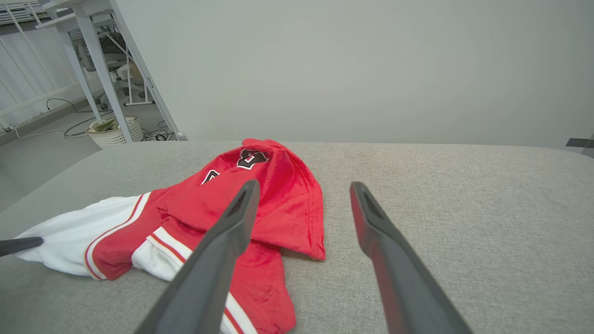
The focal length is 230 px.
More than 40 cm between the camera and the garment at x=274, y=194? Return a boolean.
False
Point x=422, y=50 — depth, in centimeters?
Roughly 45.1 cm
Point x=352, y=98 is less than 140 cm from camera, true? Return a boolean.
True
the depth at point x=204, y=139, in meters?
Roughly 0.847 m
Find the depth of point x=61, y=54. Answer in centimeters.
Roughly 221.8 cm
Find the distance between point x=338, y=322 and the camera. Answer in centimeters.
Roughly 18.6 cm
